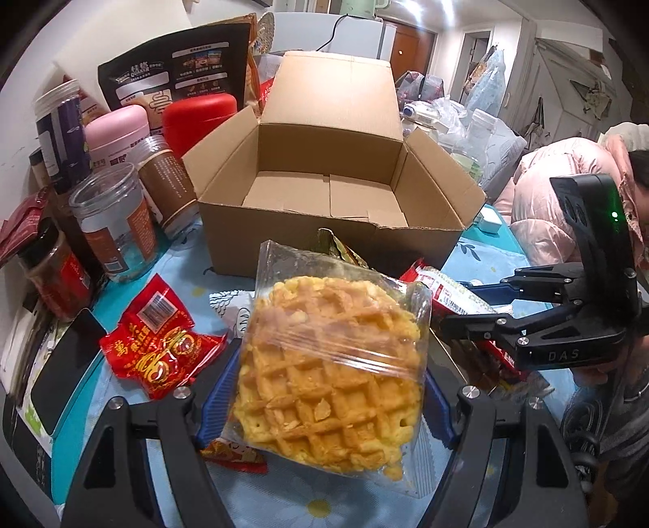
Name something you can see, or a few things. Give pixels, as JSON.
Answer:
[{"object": "white fridge", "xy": [345, 32]}, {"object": "brown door", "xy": [410, 44]}, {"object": "white wall", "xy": [36, 61]}]

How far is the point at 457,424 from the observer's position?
0.061m

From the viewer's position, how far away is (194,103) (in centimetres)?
20.7

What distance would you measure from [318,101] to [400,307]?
388 millimetres

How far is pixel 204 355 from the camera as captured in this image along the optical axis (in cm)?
16.4

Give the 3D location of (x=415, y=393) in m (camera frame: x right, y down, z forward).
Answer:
(0.034, 0.044, 0.081)

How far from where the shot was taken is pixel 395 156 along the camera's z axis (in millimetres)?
365

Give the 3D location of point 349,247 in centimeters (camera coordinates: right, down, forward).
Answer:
(2.1, -2.2, 19.6)

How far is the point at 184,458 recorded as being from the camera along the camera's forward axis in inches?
1.75

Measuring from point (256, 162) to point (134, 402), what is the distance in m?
0.358

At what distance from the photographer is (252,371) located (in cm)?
8.9

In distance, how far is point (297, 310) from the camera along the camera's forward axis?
0.095 m

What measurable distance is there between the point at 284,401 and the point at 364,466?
3.8 centimetres

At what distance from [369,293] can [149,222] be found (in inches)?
9.94

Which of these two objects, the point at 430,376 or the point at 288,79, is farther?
the point at 288,79

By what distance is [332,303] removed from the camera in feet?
0.312

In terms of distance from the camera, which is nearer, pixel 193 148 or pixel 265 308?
pixel 265 308

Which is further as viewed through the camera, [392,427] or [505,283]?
[505,283]
